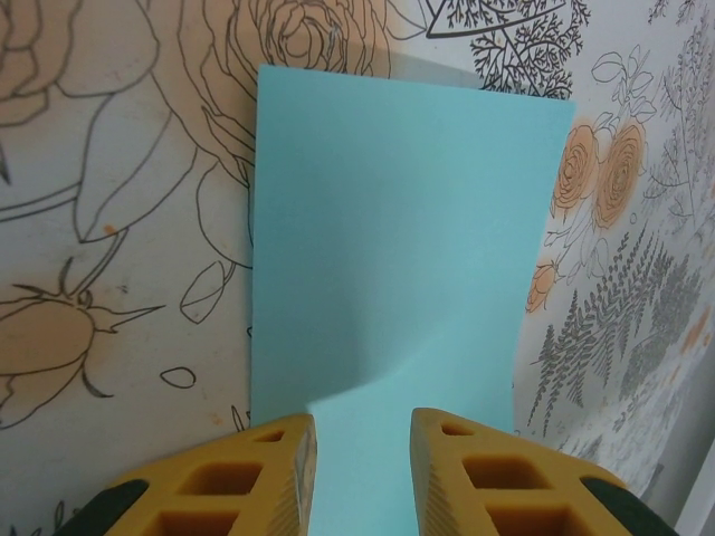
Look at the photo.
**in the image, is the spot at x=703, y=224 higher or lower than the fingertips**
higher

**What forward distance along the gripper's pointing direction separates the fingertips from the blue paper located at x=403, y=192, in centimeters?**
1.6

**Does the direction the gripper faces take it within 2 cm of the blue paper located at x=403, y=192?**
no

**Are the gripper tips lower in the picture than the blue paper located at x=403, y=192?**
yes

